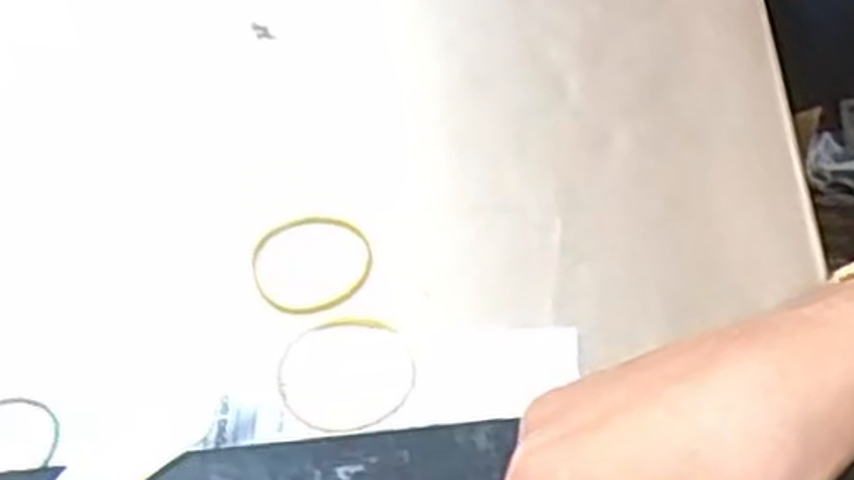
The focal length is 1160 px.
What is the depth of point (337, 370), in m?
0.407
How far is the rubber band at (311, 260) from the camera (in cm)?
43.7
